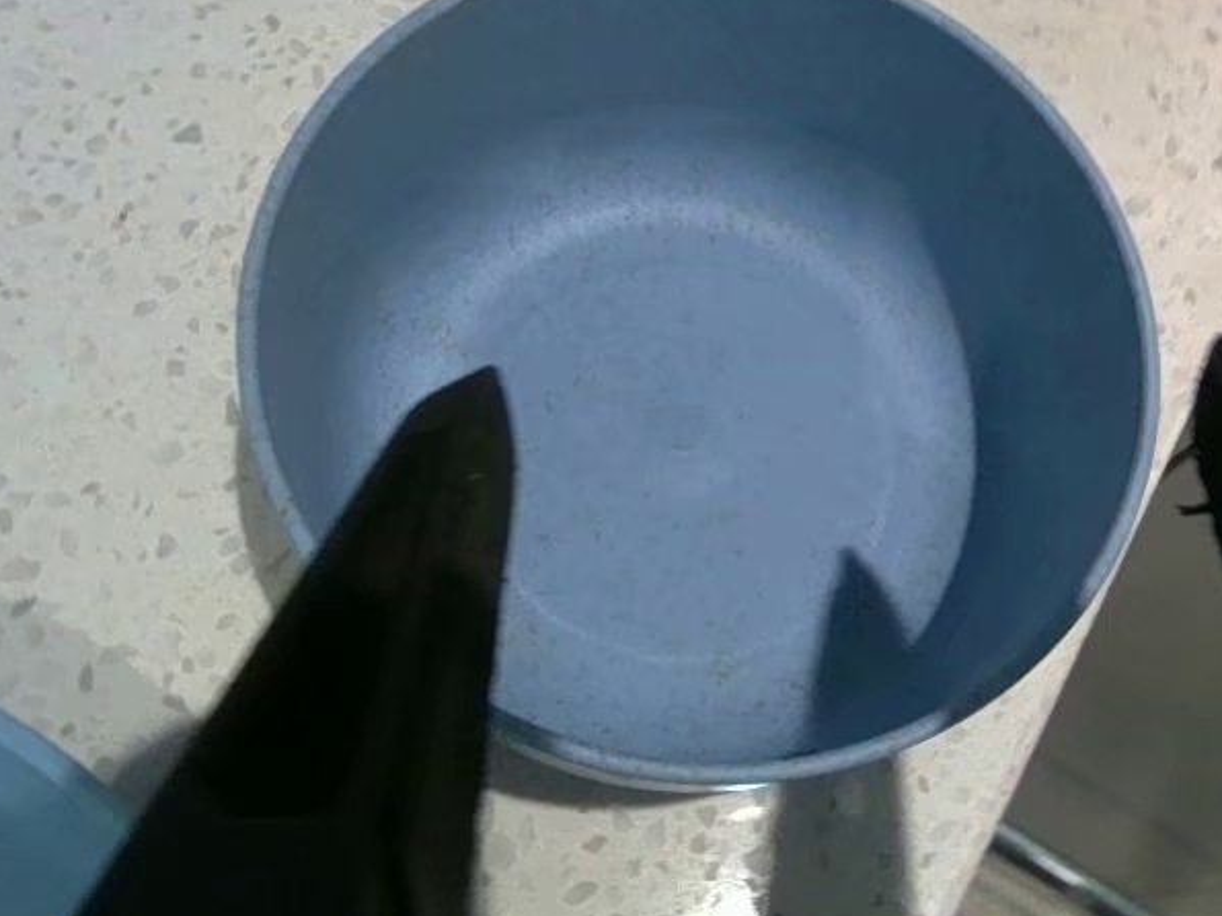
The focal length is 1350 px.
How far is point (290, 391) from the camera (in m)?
0.183
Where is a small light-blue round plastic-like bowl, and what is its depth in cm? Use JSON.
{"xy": [697, 352], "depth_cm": 22.8}
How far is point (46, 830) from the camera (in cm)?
17.2
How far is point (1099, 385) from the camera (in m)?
0.200
